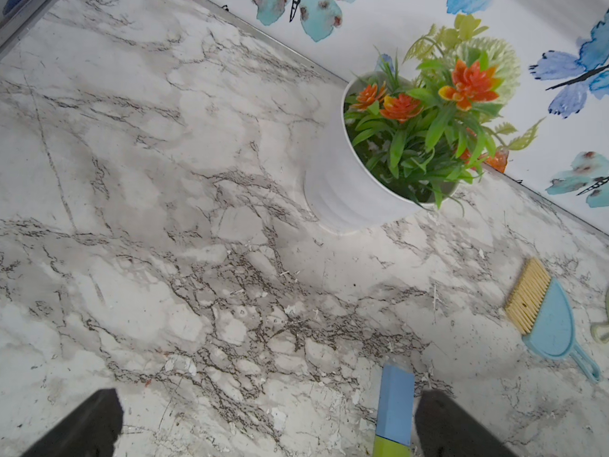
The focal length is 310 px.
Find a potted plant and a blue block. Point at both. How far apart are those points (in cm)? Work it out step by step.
Potted plant: at (408, 140), depth ≈ 23.3 cm
Blue block: at (396, 391), depth ≈ 30.6 cm
Gap across the image ≈ 21.2 cm
Depth gap = 30.6 - 23.3 = 7.3 cm
Straight-line distance = √(gap across the image² + depth gap²) = √(21.2² + 7.3²) = 22.4 cm
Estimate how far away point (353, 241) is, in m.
0.37
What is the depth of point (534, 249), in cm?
46.4
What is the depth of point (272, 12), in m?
0.43
